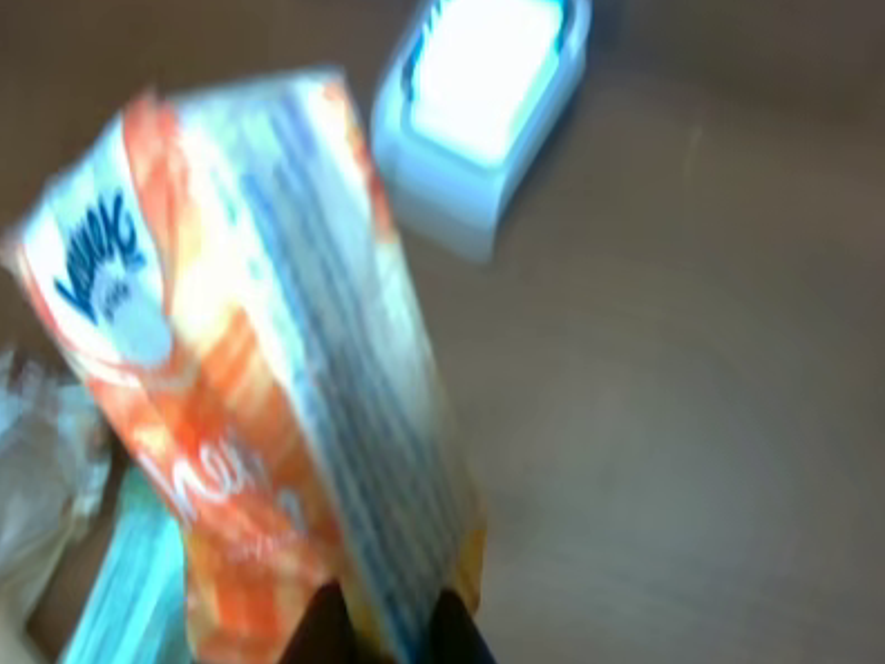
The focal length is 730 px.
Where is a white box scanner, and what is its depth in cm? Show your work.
Location: (488, 61)
Endpoints: (399, 49), (550, 126)
Size in pixels = sqrt((550 - 399)^2 + (126 - 49)^2) = 169 px
Real size ≈ 9.2 cm
Depth = focal length * real size / size in pixels = 730 * 9.2 / 169 = 39.7 cm
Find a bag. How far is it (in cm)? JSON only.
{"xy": [322, 501], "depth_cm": 8.0}
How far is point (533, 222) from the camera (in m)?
0.425
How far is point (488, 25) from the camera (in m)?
0.380
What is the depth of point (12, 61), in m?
0.509
